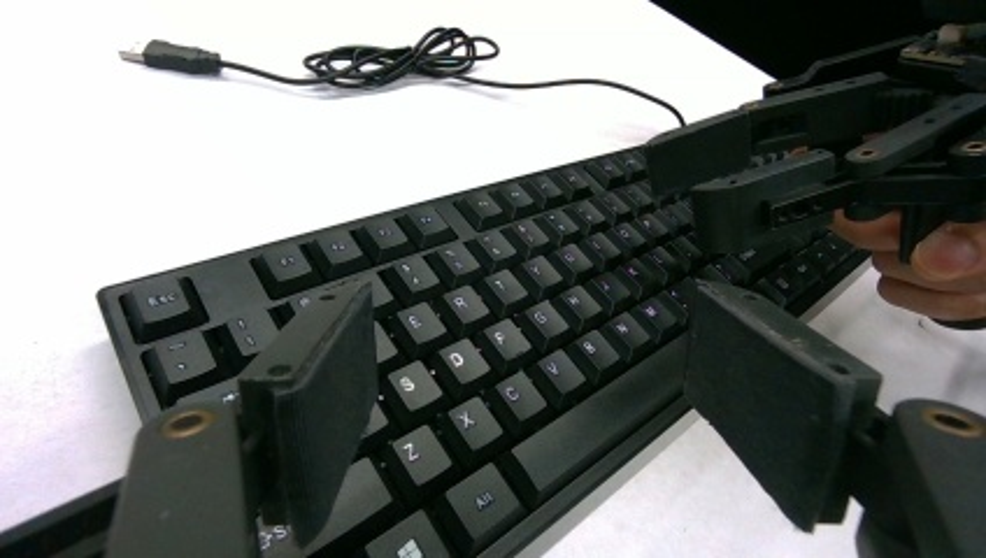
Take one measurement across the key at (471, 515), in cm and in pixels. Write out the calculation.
Physical size ≈ 2.0 cm
Edges: (448, 532), (509, 488)
Size in pixels = √((509 − 448)² + (532 − 488)²) = 75 px
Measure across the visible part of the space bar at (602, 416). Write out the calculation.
Physical size ≈ 1.6 cm
Edges: (588, 397), (619, 438)
Size in pixels = √((619 − 588)² + (438 − 397)²) = 51 px
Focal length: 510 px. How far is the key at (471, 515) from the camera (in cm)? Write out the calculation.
Depth = focal length × physical size ÷ size in pixels = 510 × 2.0 ÷ 75 = 13.6 cm
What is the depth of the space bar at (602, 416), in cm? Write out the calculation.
Depth = focal length × physical size ÷ size in pixels = 510 × 1.6 ÷ 51 = 16.0 cm
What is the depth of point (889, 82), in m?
0.178
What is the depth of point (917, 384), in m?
0.255
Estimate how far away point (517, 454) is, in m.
0.150
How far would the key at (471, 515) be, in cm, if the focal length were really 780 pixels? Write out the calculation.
Depth = focal length × physical size ÷ size in pixels = 780 × 2.0 ÷ 75 = 20.8 cm
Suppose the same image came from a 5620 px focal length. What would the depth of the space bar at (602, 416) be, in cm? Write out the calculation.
Depth = focal length × physical size ÷ size in pixels = 5620 × 1.6 ÷ 51 = 176.3 cm
